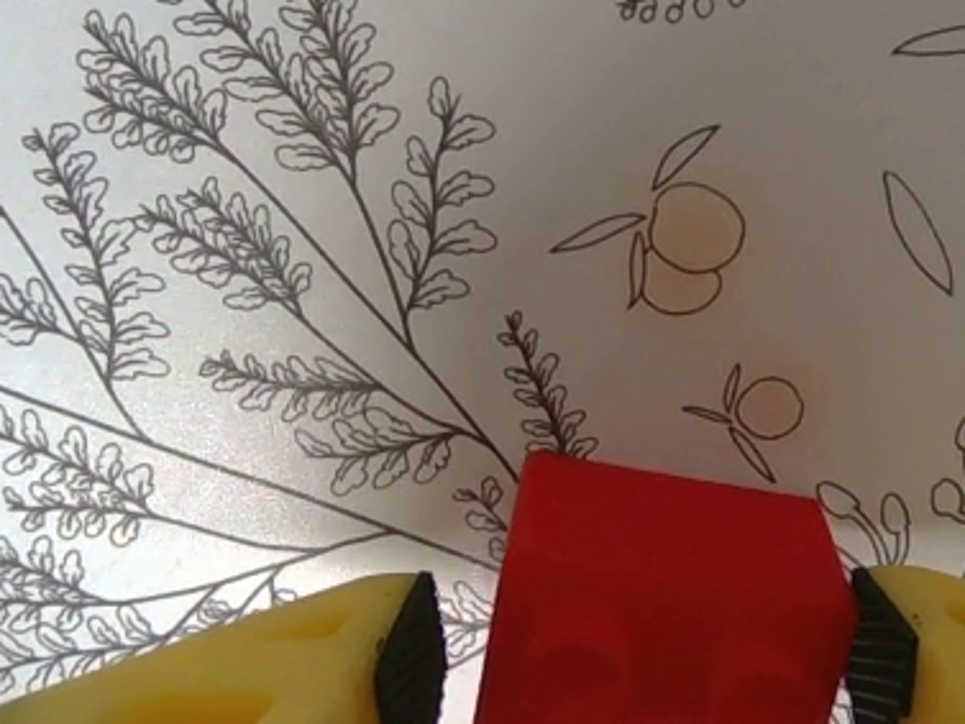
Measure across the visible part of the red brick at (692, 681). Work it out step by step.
Physical span ≈ 3.0 cm
Edge pixels: (486, 645), (829, 706)
Span in pixels = √((829 − 486)² + (706 − 645)²) = 348 px
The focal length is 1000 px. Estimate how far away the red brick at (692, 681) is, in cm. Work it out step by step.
Distance = focal length × physical span ÷ span in pixels = 1000 × 3.0 ÷ 348 = 8.6 cm
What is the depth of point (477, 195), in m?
0.097
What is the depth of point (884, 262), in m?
0.098
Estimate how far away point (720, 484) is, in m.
0.104
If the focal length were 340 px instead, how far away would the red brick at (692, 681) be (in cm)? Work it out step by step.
Distance = focal length × physical span ÷ span in pixels = 340 × 3.0 ÷ 348 = 2.9 cm
